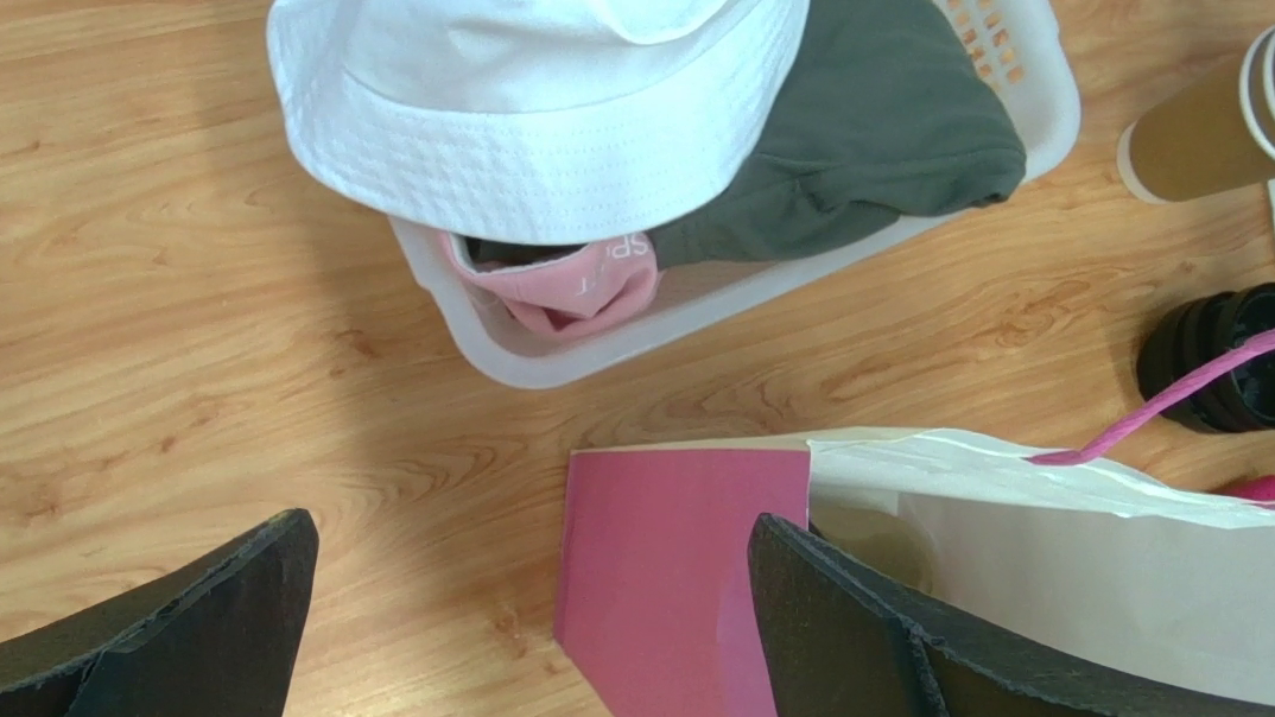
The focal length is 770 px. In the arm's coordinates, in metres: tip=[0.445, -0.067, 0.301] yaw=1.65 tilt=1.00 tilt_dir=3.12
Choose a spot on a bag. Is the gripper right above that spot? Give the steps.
Bag: at (1118, 565)
Where the gripper would land: (456, 526)
Offset right in the image ≈ 0.266 m
Offset up in the image ≈ -0.014 m
Image right, in the arm's axes = (cos(yaw), sin(yaw)) = (cos(1.65), sin(1.65)) = (-0.079, 0.997)
Image up, in the arm's axes = (-sin(yaw), cos(yaw)) = (-0.997, -0.079)
Move = offset right · image right + offset up · image up = 0.266 · (-0.079, 0.997) + (-0.014) · (-0.997, -0.079) = (-0.007, 0.266) m
Target = tip + move = (0.445, -0.067) + (-0.007, 0.266) = (0.438, 0.199) m
Length of the move = √((-0.007)² + 0.266²) = 0.266 m
Lined up (within 0.02 m)? 0.266 ≥ 0.02, so no
